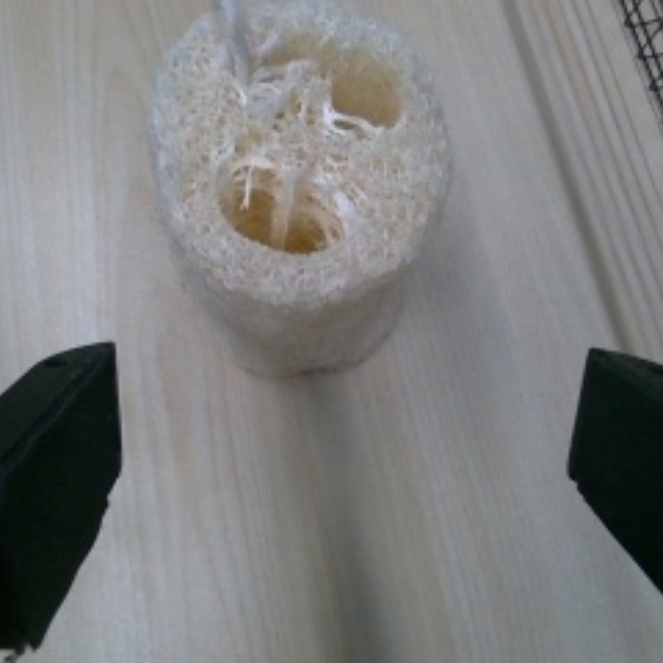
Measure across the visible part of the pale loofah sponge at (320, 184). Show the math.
Physical size: about 5.5 cm
Edge pixels: (164, 205), (448, 167)
Apparent size = sqrt((448 - 164)^2 + (205 - 167)^2) = 287 px
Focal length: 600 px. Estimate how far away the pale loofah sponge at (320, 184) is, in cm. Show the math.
Distance from the camera = focal length * physical size / apparent size = 600 * 5.5 / 287 = 11.5 cm
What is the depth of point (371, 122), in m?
0.12
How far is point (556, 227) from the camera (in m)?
0.19
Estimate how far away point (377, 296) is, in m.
0.12
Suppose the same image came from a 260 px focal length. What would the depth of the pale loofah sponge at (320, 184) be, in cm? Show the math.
Distance from the camera = focal length * physical size / apparent size = 260 * 5.5 / 287 = 5.0 cm
